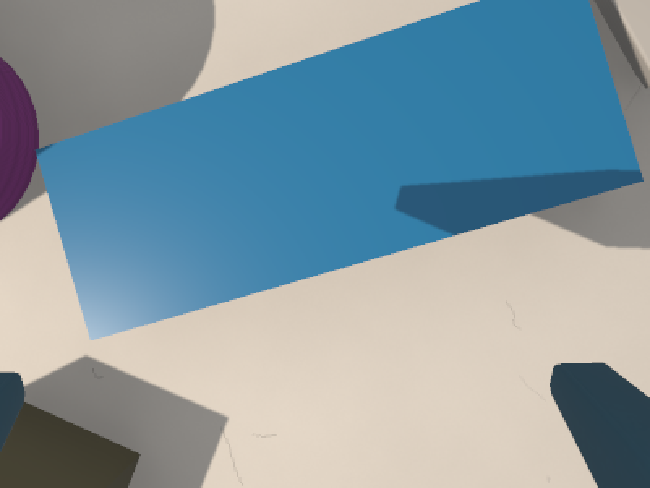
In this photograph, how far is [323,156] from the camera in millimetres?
167

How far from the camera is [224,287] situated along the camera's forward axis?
0.557 feet

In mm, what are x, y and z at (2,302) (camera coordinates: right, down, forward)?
(-114, 21, 206)

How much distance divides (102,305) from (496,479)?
0.135 metres

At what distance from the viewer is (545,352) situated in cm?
19.3

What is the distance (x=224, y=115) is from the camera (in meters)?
0.169

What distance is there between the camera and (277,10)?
197mm

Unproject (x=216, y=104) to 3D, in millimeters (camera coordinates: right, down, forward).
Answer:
(-31, -39, 169)

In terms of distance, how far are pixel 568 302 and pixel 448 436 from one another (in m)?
0.057

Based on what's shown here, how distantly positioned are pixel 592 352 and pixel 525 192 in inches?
2.50

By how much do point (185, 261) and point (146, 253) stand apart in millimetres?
12

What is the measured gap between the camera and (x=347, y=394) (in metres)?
0.198

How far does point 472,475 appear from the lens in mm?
196

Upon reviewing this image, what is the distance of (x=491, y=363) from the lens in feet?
0.639
